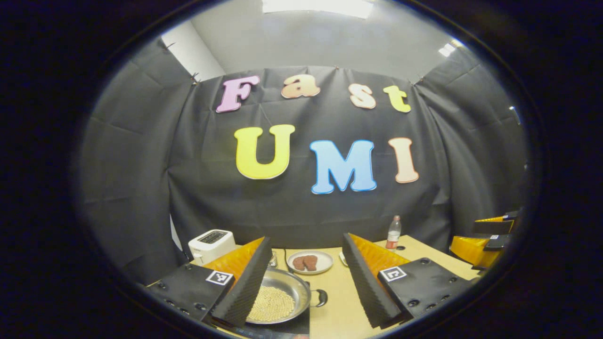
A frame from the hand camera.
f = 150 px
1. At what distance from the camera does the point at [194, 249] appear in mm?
380 millimetres or so.
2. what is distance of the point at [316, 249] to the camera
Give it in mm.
That's 735 millimetres.
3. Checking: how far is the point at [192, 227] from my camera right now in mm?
About 725 millimetres from the camera.
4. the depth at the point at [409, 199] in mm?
About 738 millimetres.
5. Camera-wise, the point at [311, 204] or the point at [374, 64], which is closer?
the point at [311, 204]
